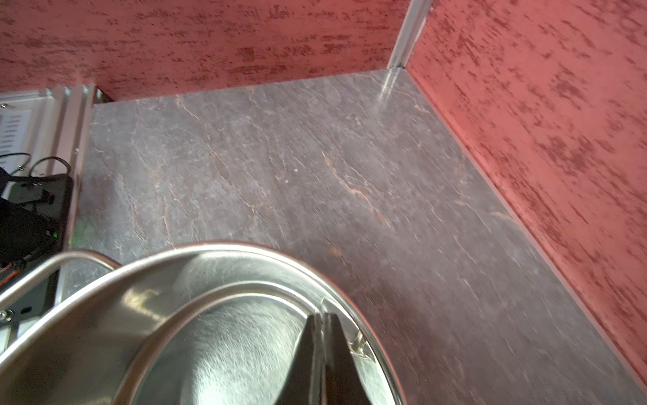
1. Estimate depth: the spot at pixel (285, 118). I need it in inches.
Depth: 18.7 in.
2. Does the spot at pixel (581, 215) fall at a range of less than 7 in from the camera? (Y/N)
N.
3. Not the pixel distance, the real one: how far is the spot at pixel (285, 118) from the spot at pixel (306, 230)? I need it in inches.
Somewhere around 9.3 in.
